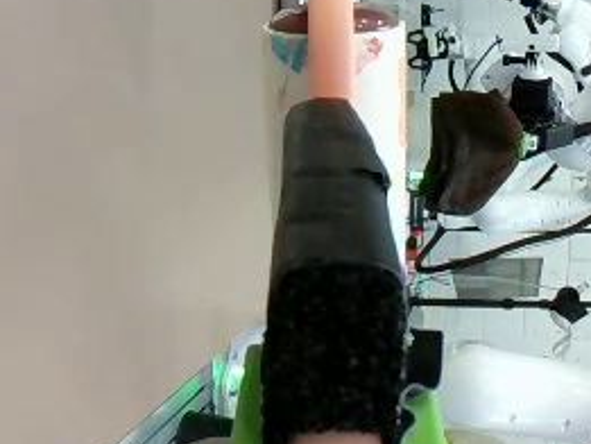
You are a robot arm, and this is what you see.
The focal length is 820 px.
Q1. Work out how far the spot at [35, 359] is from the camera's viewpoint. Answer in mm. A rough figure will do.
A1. 431 millimeters

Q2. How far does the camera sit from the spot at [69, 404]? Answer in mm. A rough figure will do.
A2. 469 millimeters

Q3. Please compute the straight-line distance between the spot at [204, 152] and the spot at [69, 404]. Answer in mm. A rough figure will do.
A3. 260 millimeters

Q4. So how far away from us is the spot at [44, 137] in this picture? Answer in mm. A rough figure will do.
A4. 429 millimeters

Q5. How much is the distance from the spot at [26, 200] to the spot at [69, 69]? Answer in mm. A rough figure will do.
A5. 83 millimeters

